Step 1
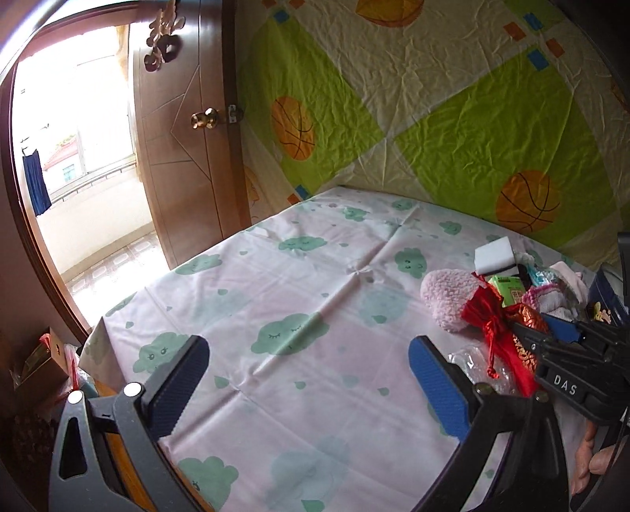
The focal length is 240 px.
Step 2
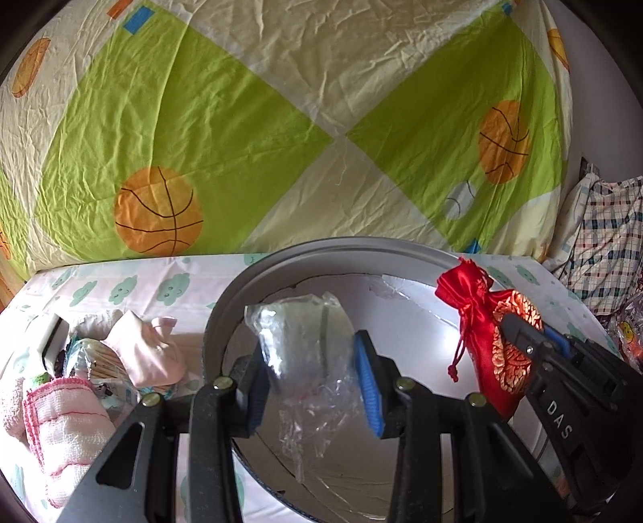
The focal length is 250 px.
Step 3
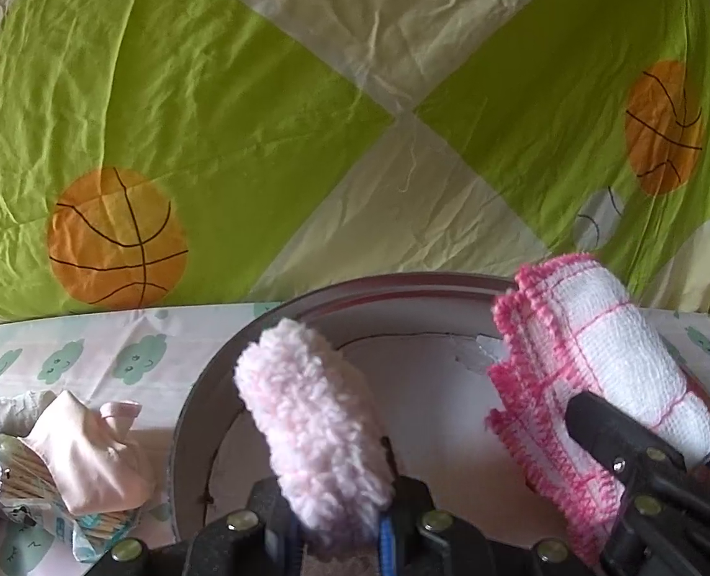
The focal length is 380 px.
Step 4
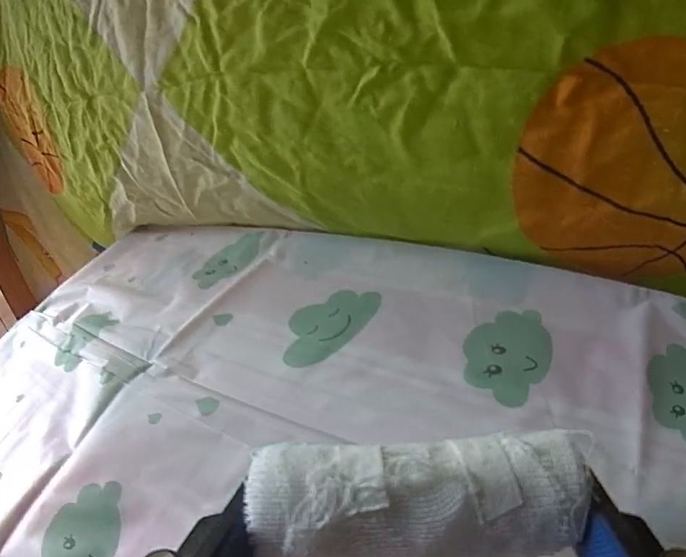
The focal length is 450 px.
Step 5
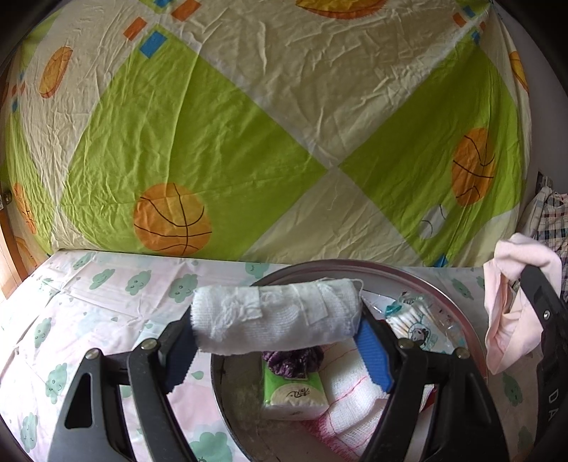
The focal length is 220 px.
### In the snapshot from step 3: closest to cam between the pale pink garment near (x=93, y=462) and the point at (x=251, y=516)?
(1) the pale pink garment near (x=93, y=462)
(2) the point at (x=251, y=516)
2

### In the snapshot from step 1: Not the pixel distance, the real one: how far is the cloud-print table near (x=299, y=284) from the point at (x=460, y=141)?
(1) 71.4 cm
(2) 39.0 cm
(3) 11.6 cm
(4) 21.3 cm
2

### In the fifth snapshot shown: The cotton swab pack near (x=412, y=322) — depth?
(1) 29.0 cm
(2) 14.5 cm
2

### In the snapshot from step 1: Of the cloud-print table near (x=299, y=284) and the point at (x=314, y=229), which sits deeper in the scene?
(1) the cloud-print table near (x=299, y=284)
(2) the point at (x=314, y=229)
2

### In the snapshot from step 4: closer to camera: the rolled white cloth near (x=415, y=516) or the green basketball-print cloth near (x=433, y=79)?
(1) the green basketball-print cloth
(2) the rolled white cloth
2

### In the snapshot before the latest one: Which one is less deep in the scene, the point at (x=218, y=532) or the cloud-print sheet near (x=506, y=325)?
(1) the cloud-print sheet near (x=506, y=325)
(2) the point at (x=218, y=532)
2

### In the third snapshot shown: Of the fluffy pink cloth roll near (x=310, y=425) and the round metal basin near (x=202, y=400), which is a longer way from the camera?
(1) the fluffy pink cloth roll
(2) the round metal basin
2

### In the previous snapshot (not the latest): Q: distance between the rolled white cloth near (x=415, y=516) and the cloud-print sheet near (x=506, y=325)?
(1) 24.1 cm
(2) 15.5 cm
2

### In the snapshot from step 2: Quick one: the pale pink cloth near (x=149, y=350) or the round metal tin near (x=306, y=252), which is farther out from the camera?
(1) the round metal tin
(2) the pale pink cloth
1

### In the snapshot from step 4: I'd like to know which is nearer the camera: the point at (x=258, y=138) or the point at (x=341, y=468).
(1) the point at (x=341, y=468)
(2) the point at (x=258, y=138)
1

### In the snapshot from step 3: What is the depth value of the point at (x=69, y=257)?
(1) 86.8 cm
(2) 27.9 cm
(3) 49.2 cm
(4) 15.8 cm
2

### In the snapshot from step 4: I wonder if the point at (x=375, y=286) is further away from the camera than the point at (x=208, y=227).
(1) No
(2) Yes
1

